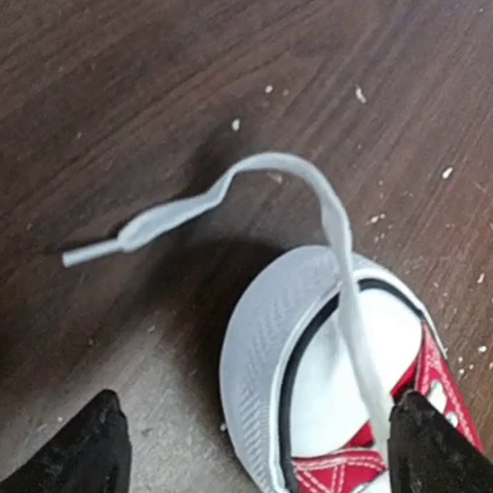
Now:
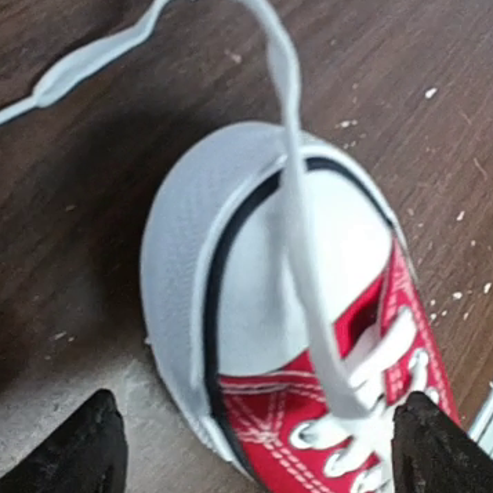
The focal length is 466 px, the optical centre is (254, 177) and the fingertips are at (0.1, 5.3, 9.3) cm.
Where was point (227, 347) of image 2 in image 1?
[298, 436]
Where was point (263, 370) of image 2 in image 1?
[327, 450]
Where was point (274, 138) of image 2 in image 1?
[327, 266]
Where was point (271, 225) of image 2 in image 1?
[330, 340]
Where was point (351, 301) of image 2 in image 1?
[394, 384]
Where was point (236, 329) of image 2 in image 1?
[305, 422]
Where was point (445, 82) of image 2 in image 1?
[460, 158]
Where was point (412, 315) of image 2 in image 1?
[443, 387]
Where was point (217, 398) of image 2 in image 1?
[290, 474]
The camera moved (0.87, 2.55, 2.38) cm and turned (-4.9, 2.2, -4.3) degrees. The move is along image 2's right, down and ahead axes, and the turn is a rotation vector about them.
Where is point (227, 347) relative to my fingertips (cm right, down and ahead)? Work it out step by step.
Same point in image 1: (298, 436)
Lens distortion: too large to triangulate
Estimated depth ≈ 10.0 cm
Right of the camera ≈ -0.6 cm
Down from the camera ≈ 3.8 cm
Offset = (right, down, depth) − fingertips = (-0.6, 3.8, 10.0) − (0.1, 5.3, 9.3) = (-0.7, -1.5, 0.7) cm
Between the fingers? maybe
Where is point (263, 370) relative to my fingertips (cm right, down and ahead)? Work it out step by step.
Same point in image 1: (327, 450)
Lens distortion: too large to triangulate
Estimated depth ≈ 10.2 cm
Right of the camera ≈ 0.2 cm
Down from the camera ≈ 4.5 cm
Offset = (right, down, depth) − fingertips = (0.2, 4.5, 10.2) − (0.1, 5.3, 9.3) = (0.1, -0.8, 0.9) cm
Between the fingers? maybe
